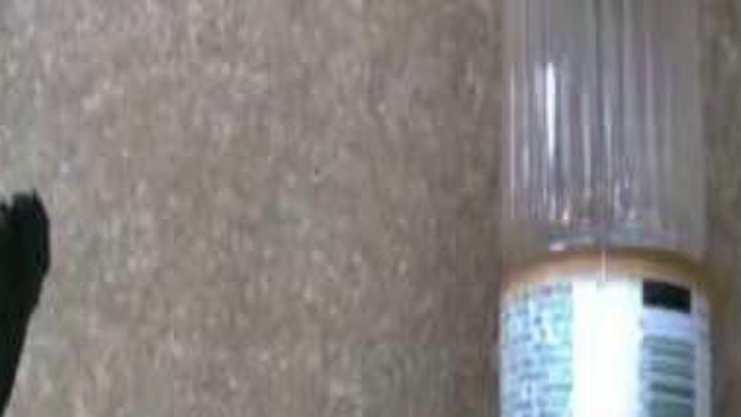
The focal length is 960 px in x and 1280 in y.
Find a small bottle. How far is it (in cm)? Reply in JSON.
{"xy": [607, 378], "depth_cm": 22.0}
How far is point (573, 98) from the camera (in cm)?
23.9
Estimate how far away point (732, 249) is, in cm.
27.8
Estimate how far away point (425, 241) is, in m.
0.281
